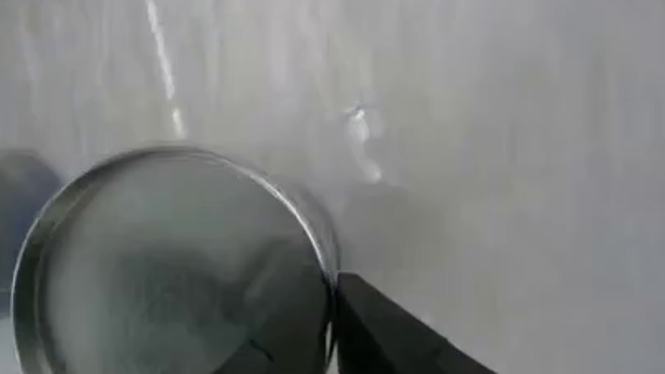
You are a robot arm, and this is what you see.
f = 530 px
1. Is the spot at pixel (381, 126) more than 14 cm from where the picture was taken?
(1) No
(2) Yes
2
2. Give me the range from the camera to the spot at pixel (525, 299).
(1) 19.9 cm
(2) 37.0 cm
1
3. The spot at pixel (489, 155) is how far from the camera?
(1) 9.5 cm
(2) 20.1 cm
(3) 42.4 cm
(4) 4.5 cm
2
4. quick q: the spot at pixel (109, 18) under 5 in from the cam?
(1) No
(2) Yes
1
